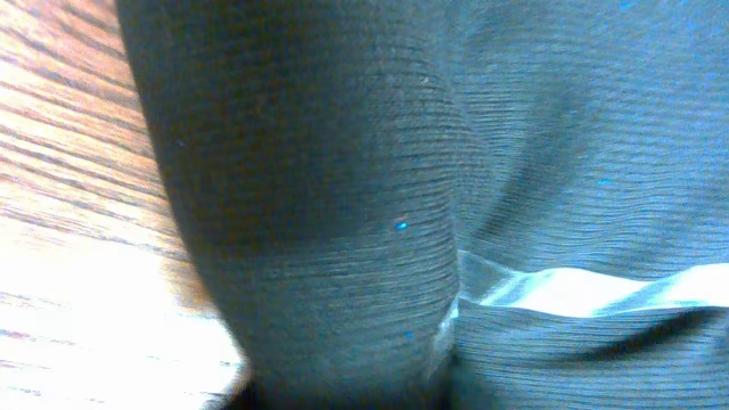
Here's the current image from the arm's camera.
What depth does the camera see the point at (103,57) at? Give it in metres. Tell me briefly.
The depth is 0.079 metres.
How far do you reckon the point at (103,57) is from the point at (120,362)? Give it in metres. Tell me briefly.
Roughly 0.073 metres in a straight line.
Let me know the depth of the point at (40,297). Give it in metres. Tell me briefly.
0.085 metres or so.
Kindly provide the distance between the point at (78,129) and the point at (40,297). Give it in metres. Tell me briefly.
0.040 metres
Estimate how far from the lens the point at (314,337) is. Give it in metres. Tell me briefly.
Estimated at 0.079 metres.
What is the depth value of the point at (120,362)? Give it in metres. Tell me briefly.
That's 0.093 metres.
